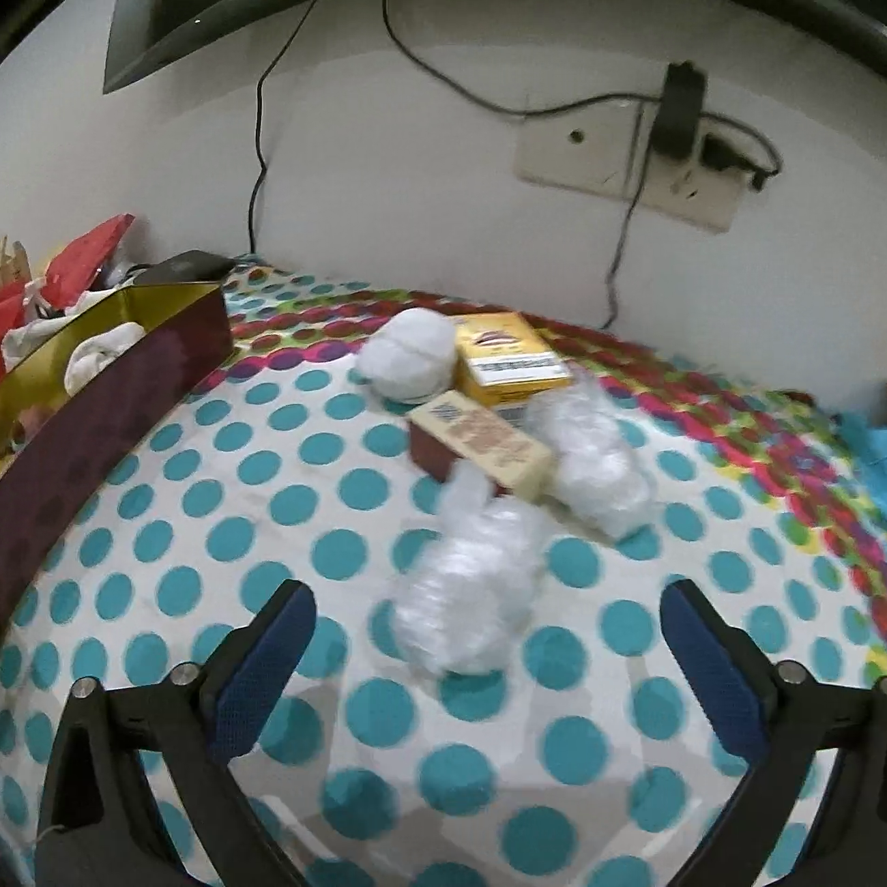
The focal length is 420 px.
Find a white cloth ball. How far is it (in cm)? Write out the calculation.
Pixel: (407, 356)
Opposite edges: (396, 403), (418, 307)
Apparent size = √((418 − 396)² + (403 − 307)²) = 98 px
Actual size ≈ 5.3 cm
Depth = focal length × actual size / apparent size = 420 × 5.3 / 98 = 22.7 cm
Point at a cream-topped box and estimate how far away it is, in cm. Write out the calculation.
Pixel: (482, 436)
Opposite edges: (408, 414), (544, 488)
Apparent size = √((544 − 408)² + (488 − 414)²) = 155 px
Actual size ≈ 6.8 cm
Depth = focal length × actual size / apparent size = 420 × 6.8 / 155 = 18.4 cm
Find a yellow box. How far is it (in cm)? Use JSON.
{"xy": [510, 359], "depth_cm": 22.5}
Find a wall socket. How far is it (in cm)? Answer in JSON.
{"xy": [626, 164], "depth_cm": 24.1}
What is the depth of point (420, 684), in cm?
12.7
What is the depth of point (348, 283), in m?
0.373
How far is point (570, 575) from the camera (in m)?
0.164
